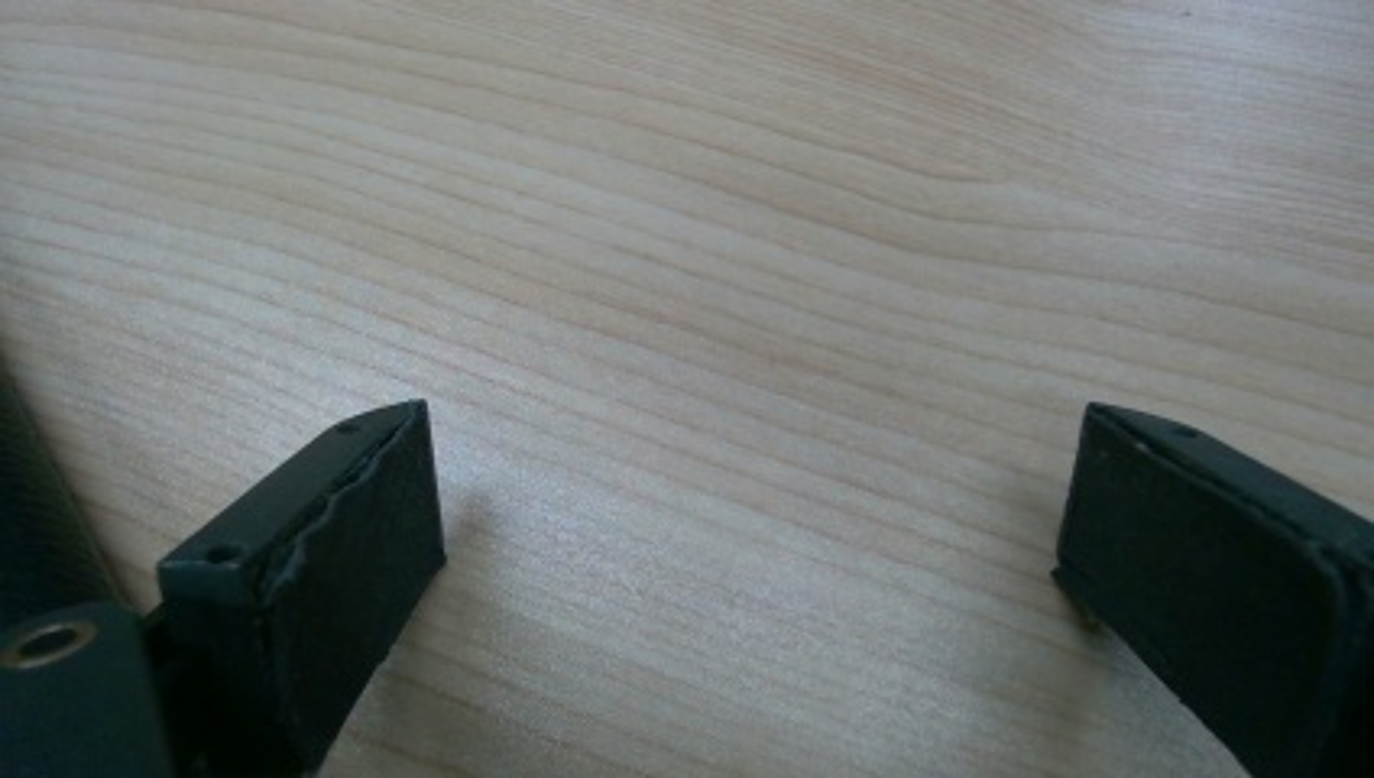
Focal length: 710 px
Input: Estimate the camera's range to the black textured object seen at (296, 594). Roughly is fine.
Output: 67 millimeters.
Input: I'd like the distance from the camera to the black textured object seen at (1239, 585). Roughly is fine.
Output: 70 millimeters.
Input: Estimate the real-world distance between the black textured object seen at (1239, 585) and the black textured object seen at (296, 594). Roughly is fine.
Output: 93 millimeters.
